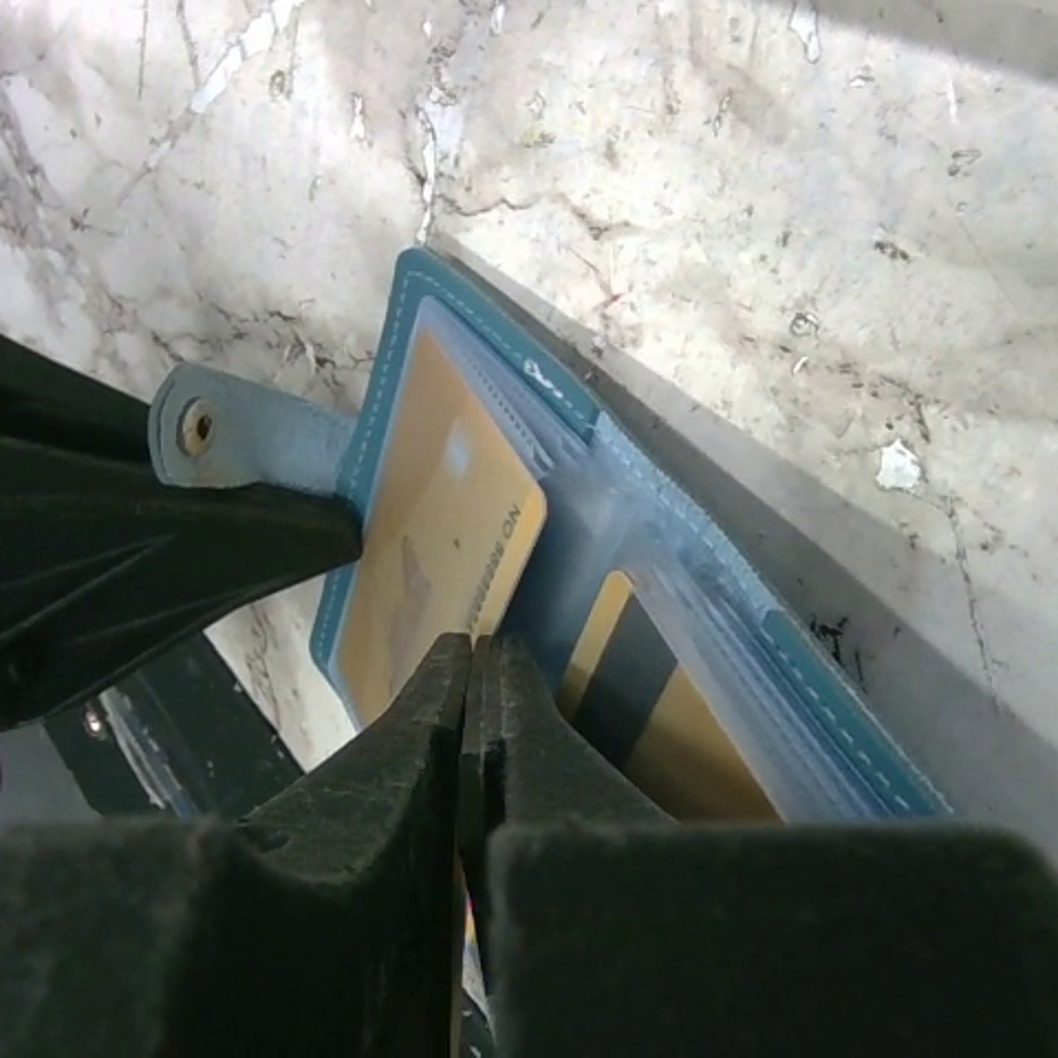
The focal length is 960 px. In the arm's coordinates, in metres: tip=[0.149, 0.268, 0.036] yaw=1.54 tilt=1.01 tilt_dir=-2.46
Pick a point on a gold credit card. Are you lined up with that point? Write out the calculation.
Gold credit card: at (459, 505)
Going straight down, the gripper lands at: (584, 623)
Offset right in the image ≈ -0.016 m
Offset up in the image ≈ 0.021 m
Image right, in the arm's axes = (cos(yaw), sin(yaw)) = (cos(1.54), sin(1.54)) = (0.031, 1.000)
Image up, in the arm's axes = (-sin(yaw), cos(yaw)) = (-1.000, 0.031)
Move = offset right · image right + offset up · image up = -0.016 · (0.031, 1.000) + 0.021 · (-1.000, 0.031) = (-0.021, -0.015) m
Goal = tip + move = (0.149, 0.268) + (-0.021, -0.015) = (0.128, 0.253) m
Length of the move = √((-0.021)² + (-0.015)²) = 0.026 m
Lined up (within 0.02 m)? 0.026 ≥ 0.02, so no
